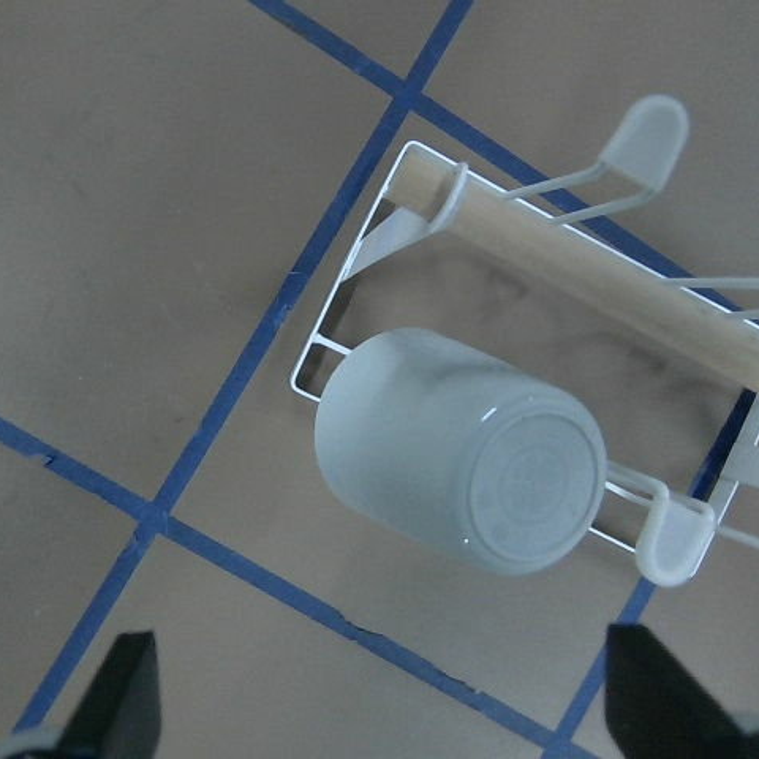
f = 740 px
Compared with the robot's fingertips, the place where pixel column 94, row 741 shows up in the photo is lower.
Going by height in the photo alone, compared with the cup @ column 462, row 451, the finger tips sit lower.
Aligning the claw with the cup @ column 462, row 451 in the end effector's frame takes 0.03m right and 0.03m up.
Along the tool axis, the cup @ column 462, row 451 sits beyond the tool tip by 0.05m.
